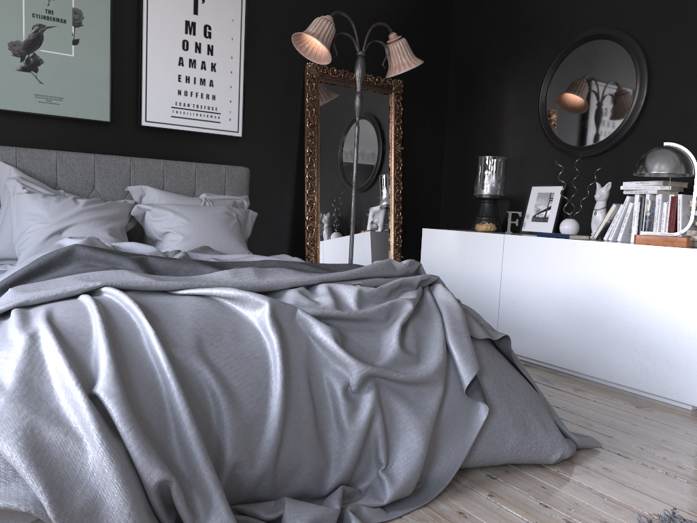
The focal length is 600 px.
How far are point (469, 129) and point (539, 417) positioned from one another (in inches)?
144

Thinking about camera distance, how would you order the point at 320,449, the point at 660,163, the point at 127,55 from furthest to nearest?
the point at 127,55 > the point at 660,163 > the point at 320,449

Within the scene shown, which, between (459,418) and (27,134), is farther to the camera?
(27,134)

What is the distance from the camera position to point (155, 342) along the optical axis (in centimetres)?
180

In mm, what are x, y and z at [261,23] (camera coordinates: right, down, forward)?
(-679, -1954, 4718)

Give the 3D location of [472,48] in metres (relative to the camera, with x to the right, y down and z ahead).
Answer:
(1.13, -2.05, 5.51)

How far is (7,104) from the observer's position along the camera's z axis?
382 centimetres

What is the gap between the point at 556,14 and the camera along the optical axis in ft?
15.5

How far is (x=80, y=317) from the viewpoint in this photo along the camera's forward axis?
6.08ft

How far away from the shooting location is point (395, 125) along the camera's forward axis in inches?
213

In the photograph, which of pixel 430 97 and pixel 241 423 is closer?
pixel 241 423

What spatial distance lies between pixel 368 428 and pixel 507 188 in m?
3.61

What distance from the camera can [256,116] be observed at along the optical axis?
15.7 ft

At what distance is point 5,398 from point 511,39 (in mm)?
4812

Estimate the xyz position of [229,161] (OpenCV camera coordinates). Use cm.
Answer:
(-93, -87, 470)

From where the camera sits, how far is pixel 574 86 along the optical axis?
457cm

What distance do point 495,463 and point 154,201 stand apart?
2878mm

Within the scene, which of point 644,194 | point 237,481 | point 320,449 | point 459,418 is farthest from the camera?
point 644,194

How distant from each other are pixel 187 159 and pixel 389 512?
130 inches

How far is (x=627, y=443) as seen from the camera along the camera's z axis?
276 cm

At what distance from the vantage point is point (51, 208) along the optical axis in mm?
3483

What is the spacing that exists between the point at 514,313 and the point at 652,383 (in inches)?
41.9
